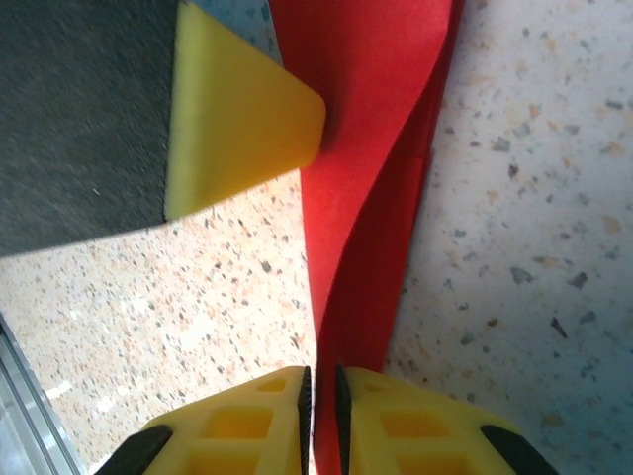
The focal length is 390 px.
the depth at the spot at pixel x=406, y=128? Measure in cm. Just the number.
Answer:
8.6
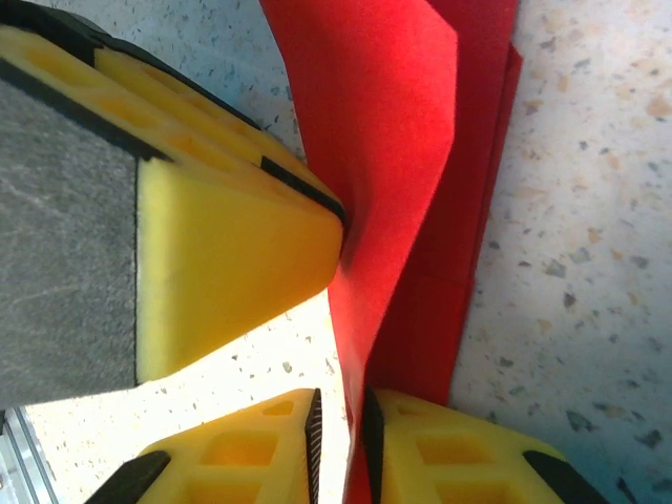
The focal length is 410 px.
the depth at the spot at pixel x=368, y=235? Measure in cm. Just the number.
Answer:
8.5
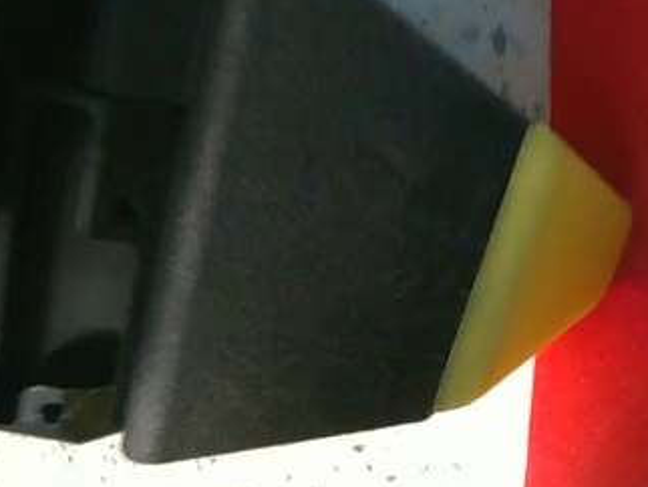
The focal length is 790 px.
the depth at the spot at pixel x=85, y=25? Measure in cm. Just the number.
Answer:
8.2
